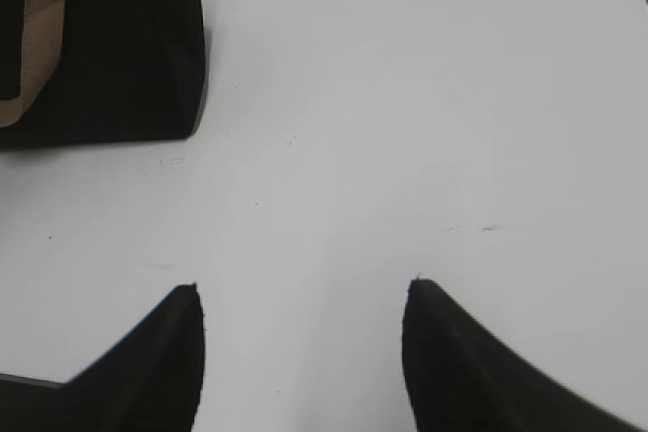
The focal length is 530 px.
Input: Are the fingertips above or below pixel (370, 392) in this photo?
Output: above
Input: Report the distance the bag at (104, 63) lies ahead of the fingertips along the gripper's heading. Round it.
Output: 31 cm
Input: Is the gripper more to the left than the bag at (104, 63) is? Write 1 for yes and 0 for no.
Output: 0
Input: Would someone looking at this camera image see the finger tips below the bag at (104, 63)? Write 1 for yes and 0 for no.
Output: 1
